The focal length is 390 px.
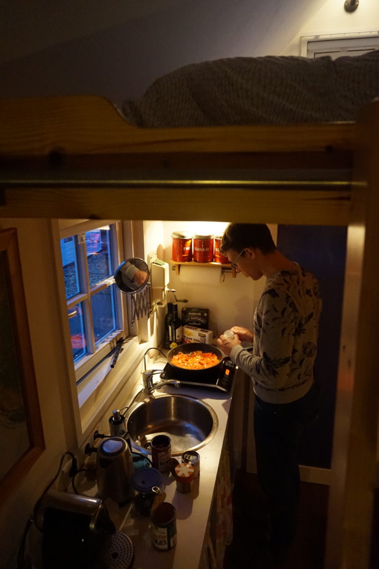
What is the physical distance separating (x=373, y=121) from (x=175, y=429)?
1792 mm

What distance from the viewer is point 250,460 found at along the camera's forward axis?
8.25 feet

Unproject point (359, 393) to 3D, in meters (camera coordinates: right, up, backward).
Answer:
(0.17, -0.11, -0.38)

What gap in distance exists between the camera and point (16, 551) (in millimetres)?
1021

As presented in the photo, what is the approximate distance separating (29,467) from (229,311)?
1554 mm

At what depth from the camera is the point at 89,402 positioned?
1.57 metres

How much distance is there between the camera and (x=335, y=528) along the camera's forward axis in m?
0.43

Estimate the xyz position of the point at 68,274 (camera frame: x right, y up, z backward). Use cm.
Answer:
(-51, 4, -162)

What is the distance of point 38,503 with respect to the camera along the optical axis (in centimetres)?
103

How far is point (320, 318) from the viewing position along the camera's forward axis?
2.17 m

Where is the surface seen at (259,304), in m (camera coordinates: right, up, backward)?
(0.28, -0.08, -1.53)

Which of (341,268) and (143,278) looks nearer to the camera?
(143,278)

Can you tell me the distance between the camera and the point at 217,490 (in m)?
1.53

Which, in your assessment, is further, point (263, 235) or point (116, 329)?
point (116, 329)

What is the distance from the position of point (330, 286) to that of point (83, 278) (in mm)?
1314

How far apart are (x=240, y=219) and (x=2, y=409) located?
77cm

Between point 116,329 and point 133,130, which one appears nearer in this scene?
point 133,130

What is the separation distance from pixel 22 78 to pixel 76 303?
37.0 inches

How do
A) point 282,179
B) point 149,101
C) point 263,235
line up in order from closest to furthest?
point 282,179, point 149,101, point 263,235

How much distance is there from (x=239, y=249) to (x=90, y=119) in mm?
1070

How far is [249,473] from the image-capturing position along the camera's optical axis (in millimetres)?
2535

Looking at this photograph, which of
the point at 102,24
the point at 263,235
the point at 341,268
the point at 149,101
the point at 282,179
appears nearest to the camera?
the point at 282,179

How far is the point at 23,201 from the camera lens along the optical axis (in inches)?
27.1
